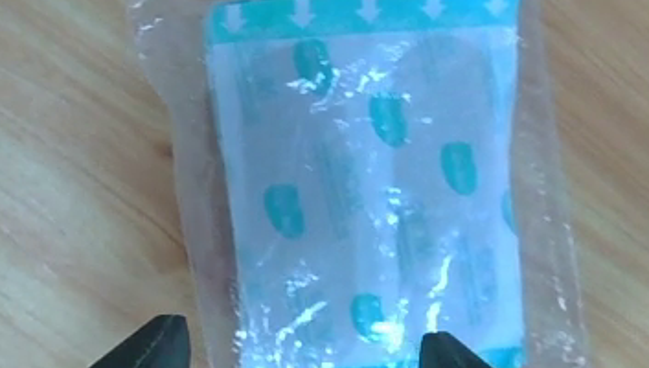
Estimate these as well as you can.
distance from camera to point (545,330) (m)? Reply in plain English.
Its depth is about 0.190 m.
What depth does the camera see point (504,102) at (m)? Reply in plain English.
Looks like 0.177 m.
Point (477,98) — depth (m)? Reply in plain English.
Roughly 0.174 m.
At what distance from the camera does point (375,87) appear (m)? Reply in plain English.
Its depth is about 0.170 m.
From the camera's point of view, is point (622,333) more than 0.4 m away? Yes or no?
no
Guess how far point (576,126) is from the lens. (in m) Reply in plain English.
Depth: 0.184 m.
what depth is point (32,137) at
(in m) Reply in plain English.
0.167 m or so.
